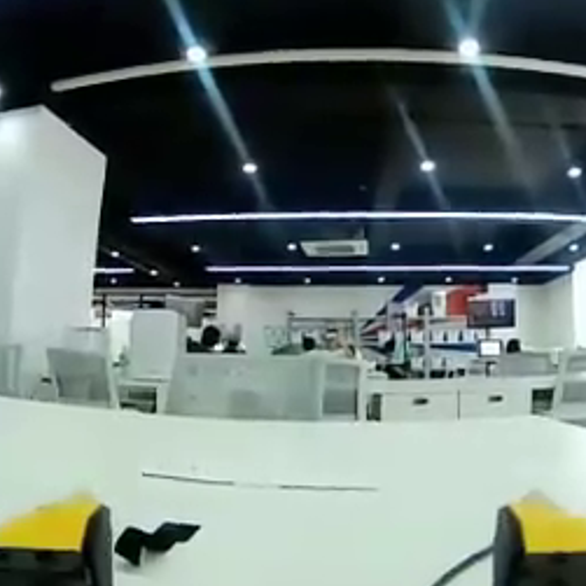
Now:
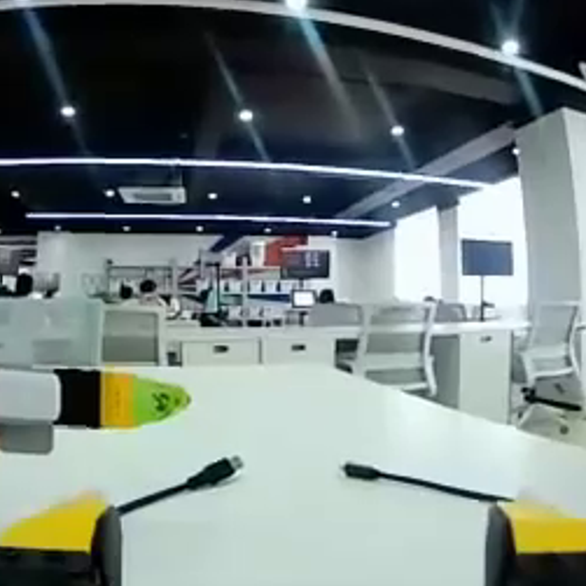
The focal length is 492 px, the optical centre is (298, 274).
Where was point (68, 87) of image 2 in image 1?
[248, 144]
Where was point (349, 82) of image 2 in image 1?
[522, 127]
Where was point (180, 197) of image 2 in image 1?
[363, 249]
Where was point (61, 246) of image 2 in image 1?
[241, 298]
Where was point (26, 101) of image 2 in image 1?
[206, 159]
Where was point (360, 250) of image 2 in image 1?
[540, 297]
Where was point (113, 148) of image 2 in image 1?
[293, 202]
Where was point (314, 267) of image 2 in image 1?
[500, 316]
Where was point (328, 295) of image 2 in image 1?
[514, 344]
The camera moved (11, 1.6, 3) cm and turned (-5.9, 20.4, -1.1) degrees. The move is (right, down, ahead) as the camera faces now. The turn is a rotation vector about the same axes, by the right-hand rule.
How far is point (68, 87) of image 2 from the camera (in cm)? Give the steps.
Match in image 1: (248, 144)
Lens distortion: too large to triangulate
Depth by eye ≈ 376.8 cm
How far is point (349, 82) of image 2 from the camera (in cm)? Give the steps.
Match in image 1: (522, 127)
Lens distortion: too large to triangulate
Depth by eye ≈ 403.8 cm
